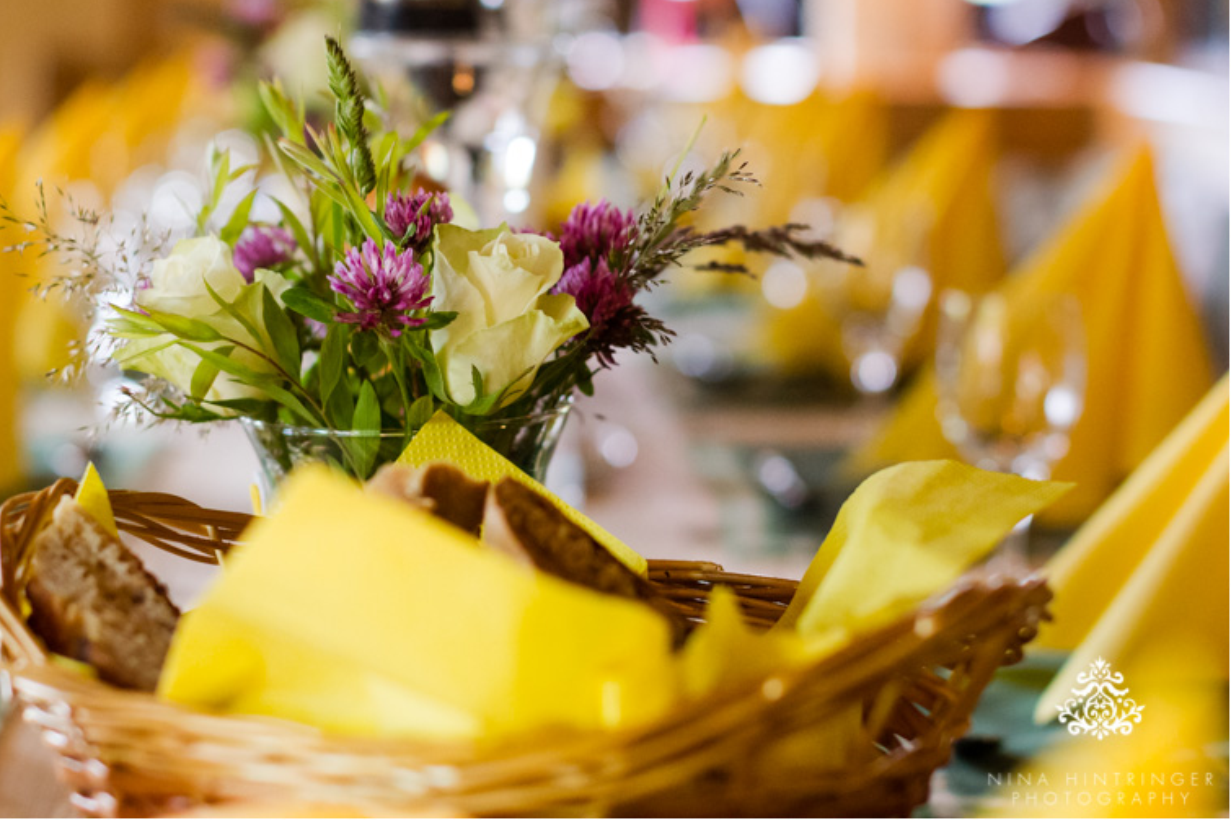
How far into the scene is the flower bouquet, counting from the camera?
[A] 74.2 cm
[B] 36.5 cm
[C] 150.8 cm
[A]
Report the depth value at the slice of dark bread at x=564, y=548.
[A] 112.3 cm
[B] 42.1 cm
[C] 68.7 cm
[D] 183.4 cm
[C]
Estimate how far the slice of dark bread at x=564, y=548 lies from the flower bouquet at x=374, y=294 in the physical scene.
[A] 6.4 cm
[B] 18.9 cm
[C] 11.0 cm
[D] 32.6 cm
[C]
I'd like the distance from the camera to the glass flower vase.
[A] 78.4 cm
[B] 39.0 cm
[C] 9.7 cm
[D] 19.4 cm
[A]
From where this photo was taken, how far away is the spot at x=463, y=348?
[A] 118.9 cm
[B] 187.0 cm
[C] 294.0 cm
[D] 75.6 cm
[D]
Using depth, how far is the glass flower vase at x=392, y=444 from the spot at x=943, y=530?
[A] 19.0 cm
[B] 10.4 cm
[A]
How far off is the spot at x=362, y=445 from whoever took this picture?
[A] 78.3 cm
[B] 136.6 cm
[A]
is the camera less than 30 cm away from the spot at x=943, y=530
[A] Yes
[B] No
[B]
